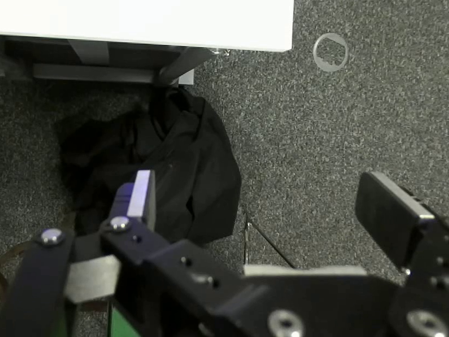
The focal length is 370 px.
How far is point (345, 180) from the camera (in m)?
1.40
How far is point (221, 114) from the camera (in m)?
1.30
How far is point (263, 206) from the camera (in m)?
1.35
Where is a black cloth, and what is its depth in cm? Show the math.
Location: (168, 140)
Endpoints: (73, 192), (232, 155)
Size in pixels = √((232 − 73)² + (192 − 155)²) = 163 px
Real size ≈ 52.1 cm
Depth = focal length × real size / size in pixels = 370 × 52.1 / 163 = 118.3 cm
